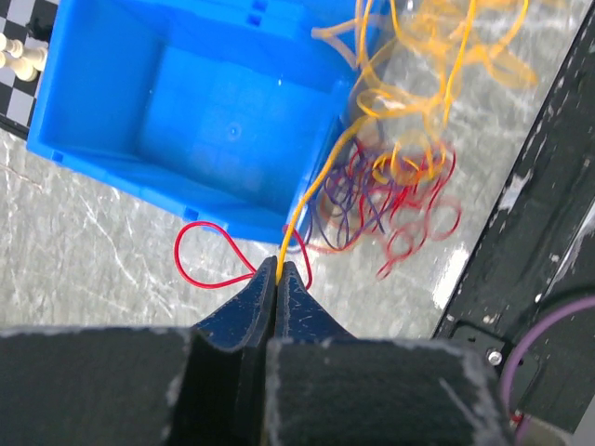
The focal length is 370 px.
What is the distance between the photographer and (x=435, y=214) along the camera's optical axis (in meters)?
0.324

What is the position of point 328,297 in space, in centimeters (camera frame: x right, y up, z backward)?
(3.2, -7.1, -35.5)

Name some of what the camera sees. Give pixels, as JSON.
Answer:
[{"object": "orange strand", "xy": [310, 190]}]

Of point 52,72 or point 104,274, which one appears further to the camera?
point 104,274

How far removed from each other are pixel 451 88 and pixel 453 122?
2.9 cm

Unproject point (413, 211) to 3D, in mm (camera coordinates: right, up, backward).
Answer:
(106, 13, -329)

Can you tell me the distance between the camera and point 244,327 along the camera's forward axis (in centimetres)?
8.1

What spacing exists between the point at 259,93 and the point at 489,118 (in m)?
0.212

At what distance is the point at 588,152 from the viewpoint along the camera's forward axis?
287mm

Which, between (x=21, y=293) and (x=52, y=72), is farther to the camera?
(x=21, y=293)

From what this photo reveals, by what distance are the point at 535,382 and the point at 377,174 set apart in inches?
8.71

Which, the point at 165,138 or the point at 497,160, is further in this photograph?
the point at 165,138

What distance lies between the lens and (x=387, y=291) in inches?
13.34

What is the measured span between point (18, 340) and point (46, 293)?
0.518m

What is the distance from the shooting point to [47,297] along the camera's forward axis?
1.498 ft

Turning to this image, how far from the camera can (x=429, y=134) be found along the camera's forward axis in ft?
1.055

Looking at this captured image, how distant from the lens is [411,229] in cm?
33.0

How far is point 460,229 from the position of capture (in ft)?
1.045
